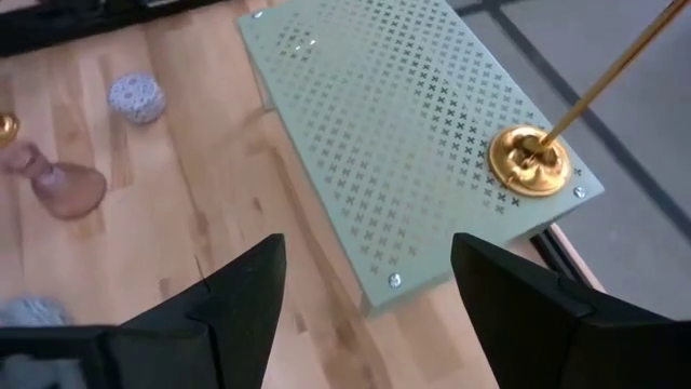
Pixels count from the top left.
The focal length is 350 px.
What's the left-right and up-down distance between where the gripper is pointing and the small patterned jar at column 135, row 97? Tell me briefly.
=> 272 millimetres left and 16 millimetres up should do it.
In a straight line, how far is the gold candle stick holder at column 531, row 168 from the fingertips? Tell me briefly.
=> approx 220 millimetres
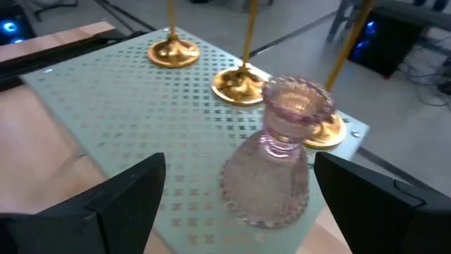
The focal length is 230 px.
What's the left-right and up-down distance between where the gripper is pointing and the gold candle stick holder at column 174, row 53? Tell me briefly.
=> 75 millimetres left and 41 millimetres up should do it.
